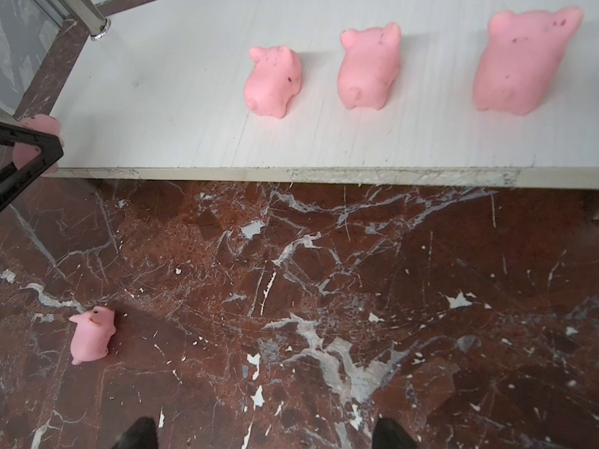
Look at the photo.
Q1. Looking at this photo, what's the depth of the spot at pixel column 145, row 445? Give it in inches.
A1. 3.1

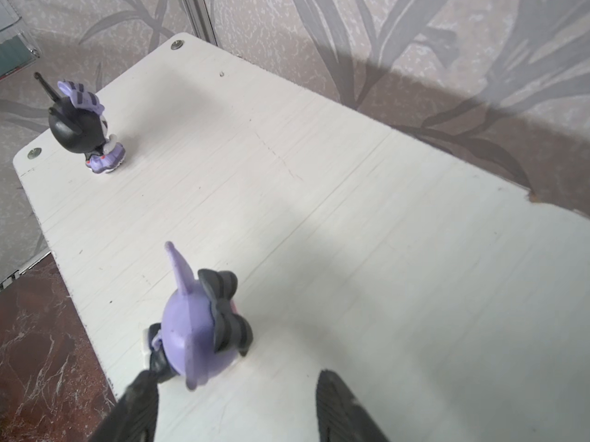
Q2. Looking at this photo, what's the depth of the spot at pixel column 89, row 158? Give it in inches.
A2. 7.5

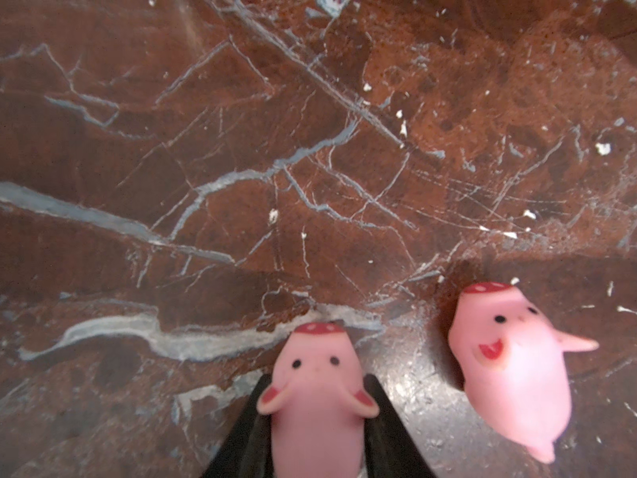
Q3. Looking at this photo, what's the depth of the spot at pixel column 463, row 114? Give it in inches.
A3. 4.1

